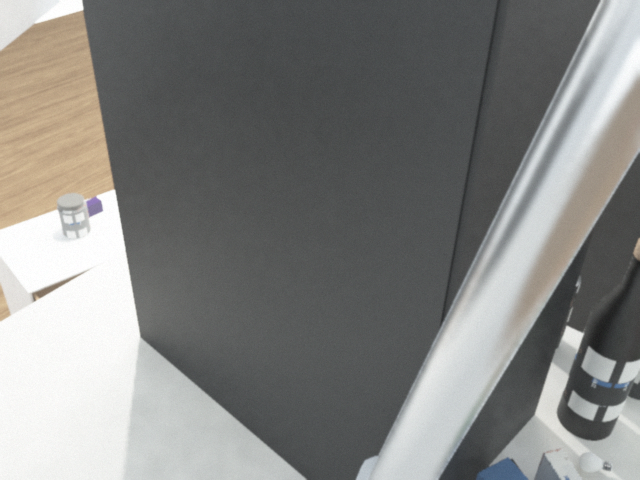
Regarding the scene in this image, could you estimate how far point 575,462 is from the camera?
90.3 cm

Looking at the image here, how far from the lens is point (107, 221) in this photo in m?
2.05

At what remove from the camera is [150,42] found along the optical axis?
702 mm

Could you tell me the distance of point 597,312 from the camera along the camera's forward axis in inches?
33.34

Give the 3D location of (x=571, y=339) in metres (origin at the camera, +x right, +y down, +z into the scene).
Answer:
(0.395, 0.156, 1.088)

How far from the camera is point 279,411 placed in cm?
84.5

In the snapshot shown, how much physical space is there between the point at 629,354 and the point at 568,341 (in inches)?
9.88

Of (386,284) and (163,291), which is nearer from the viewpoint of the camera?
(386,284)

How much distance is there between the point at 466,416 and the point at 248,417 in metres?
0.46

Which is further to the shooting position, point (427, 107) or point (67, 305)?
point (67, 305)

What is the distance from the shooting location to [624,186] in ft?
4.26

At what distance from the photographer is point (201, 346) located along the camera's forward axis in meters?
0.92

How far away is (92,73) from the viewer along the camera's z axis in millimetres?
4195

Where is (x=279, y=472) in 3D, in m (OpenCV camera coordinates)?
(-0.051, 0.295, 0.879)

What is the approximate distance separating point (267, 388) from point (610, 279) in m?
0.87

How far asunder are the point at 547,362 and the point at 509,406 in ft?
0.29

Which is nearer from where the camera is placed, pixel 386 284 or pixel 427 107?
pixel 427 107
